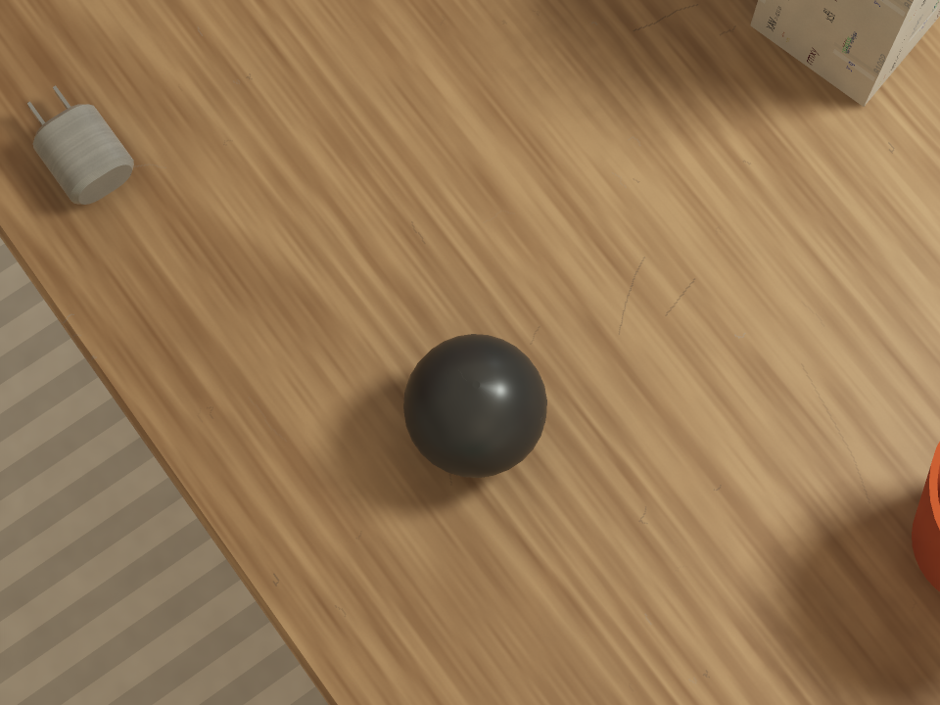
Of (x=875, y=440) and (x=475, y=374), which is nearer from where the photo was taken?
(x=475, y=374)

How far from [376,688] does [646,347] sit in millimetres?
179

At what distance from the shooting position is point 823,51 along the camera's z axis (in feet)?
2.705

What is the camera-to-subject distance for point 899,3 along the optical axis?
757 mm

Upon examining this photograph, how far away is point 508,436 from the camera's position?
0.743 metres

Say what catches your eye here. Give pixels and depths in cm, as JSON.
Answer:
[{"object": "charger", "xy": [81, 152], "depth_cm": 80.4}]

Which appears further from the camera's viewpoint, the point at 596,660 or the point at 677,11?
the point at 677,11

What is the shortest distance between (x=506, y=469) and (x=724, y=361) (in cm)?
10.9

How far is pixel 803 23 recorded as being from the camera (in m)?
0.818

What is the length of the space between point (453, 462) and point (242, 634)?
0.941 meters

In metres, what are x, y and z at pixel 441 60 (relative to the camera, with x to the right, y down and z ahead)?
(-0.013, -0.127, 0.845)

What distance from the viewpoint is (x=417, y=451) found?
2.590ft

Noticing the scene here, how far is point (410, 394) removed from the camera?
2.475 feet

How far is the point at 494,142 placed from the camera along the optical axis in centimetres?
83.3

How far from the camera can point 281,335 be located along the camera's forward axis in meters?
0.805

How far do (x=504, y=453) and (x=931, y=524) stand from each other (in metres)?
0.162

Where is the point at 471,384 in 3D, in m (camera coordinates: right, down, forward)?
(0.001, 0.012, 0.739)

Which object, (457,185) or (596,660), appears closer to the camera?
(596,660)
